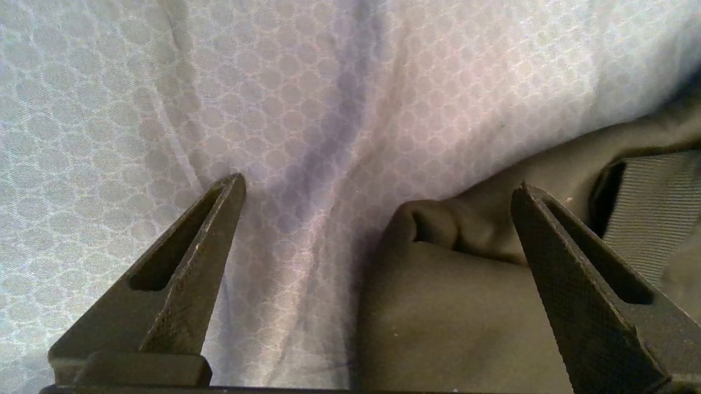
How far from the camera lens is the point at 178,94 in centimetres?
11.0

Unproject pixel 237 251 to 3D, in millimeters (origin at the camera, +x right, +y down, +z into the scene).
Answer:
(-39, 17, 123)

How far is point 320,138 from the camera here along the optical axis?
0.124 meters

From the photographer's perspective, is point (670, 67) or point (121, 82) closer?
point (121, 82)

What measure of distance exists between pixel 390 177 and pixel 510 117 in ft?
0.213

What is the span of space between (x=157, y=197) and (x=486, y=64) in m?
0.136

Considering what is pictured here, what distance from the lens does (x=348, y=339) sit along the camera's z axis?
0.140m

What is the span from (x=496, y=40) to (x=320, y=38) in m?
0.078

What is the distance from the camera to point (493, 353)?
14.3cm

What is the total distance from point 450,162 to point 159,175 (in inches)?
4.26

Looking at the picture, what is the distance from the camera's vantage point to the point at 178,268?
3.06 inches

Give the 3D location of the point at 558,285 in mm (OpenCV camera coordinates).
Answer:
(53, 21, 90)

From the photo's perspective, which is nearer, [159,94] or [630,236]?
[159,94]

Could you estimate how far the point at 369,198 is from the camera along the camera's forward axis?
0.135m

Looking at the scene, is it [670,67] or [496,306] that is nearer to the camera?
[496,306]

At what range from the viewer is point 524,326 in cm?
14.6

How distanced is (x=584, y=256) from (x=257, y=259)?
9.6 cm

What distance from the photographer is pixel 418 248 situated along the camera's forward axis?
0.118 meters

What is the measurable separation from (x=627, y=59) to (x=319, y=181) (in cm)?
17.2

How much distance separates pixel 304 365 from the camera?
0.137 meters

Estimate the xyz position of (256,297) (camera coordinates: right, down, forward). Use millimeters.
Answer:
(-33, 33, 125)
